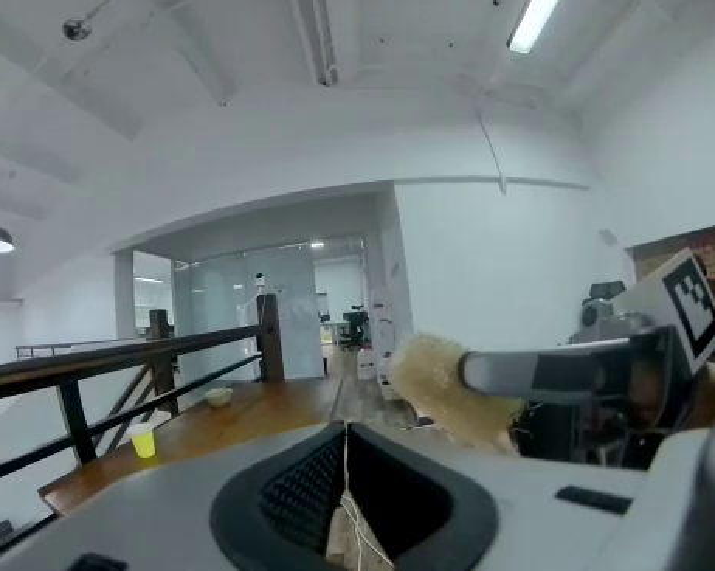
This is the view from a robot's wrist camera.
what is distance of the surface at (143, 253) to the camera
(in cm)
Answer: Roughly 295.3 cm.
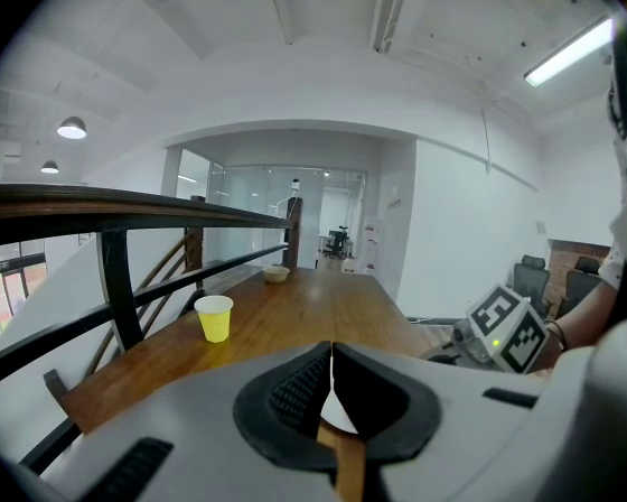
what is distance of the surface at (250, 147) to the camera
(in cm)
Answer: Roughly 337.7 cm.
